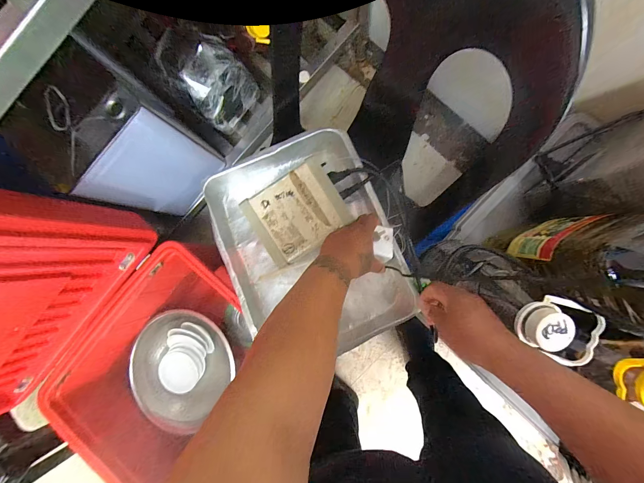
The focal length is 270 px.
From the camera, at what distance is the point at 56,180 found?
0.488 meters

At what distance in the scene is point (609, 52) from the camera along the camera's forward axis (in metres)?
0.449

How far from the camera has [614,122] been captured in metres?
0.510

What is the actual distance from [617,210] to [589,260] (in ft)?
0.480

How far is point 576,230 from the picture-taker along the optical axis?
1.309 feet

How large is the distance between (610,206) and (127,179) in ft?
3.024

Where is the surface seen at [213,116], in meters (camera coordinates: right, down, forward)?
(-0.300, -0.346, 0.750)

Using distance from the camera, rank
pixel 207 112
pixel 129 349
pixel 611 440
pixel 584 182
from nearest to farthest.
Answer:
pixel 611 440 → pixel 584 182 → pixel 207 112 → pixel 129 349

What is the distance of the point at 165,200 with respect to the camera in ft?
2.472

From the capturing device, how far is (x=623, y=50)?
0.436 meters

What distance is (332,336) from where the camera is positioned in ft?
1.013

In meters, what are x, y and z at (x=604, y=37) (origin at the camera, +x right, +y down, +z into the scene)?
(0.460, -0.332, 0.443)

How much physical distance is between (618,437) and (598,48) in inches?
22.68

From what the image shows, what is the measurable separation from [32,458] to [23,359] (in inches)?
12.04

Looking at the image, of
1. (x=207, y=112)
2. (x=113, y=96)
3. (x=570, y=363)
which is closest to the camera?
(x=570, y=363)

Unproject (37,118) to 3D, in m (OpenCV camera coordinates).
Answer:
(-0.484, -0.209, 0.462)

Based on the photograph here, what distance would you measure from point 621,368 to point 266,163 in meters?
0.629

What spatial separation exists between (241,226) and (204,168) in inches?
12.38

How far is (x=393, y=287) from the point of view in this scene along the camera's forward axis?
56.9cm

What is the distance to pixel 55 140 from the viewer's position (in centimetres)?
49.1

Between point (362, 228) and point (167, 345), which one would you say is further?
point (167, 345)

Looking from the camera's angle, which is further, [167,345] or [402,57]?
[167,345]

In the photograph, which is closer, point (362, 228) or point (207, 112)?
point (362, 228)
